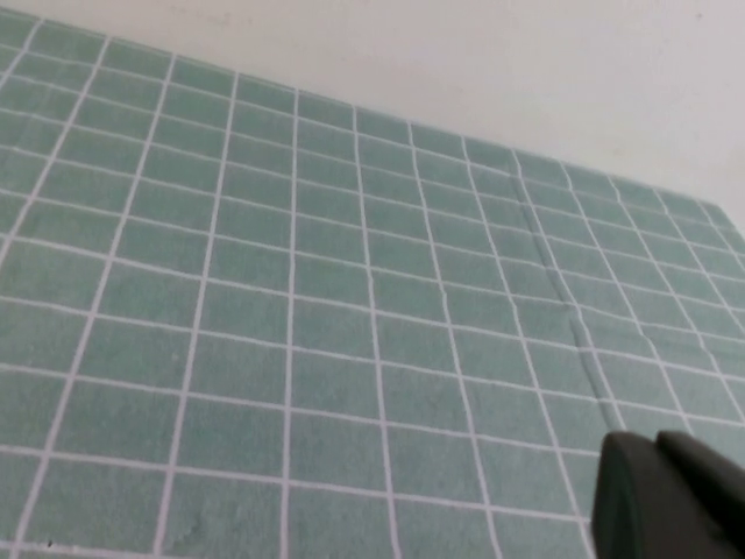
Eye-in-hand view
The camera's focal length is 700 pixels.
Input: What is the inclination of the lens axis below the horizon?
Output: 37°
